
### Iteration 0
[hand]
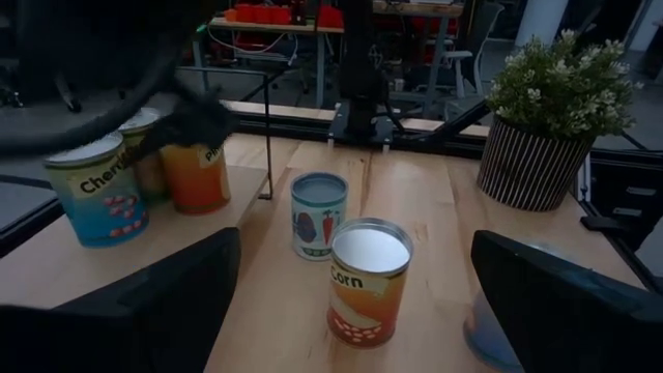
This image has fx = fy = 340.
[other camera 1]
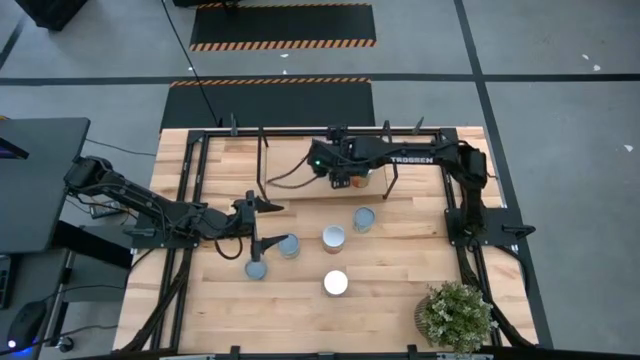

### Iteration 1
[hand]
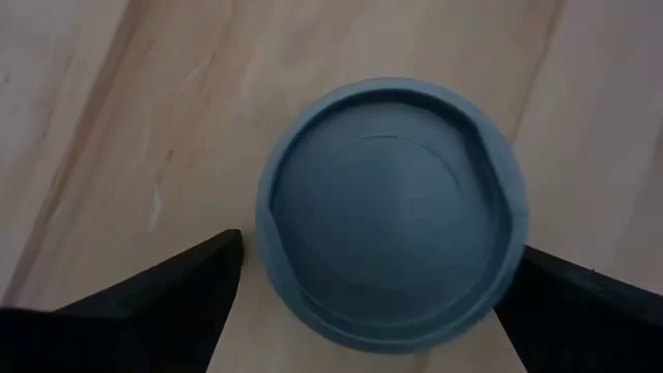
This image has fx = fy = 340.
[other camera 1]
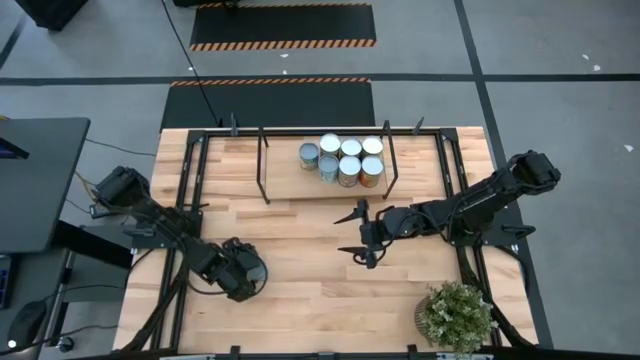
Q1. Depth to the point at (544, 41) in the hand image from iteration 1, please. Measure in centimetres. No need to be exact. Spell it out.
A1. thirteen centimetres

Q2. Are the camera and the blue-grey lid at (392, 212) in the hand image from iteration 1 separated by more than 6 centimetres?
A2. yes

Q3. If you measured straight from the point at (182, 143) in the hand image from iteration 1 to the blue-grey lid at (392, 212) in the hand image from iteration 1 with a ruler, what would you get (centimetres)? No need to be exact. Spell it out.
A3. eight centimetres

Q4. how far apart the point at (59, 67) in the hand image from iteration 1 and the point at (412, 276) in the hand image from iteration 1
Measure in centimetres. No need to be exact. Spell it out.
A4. fourteen centimetres

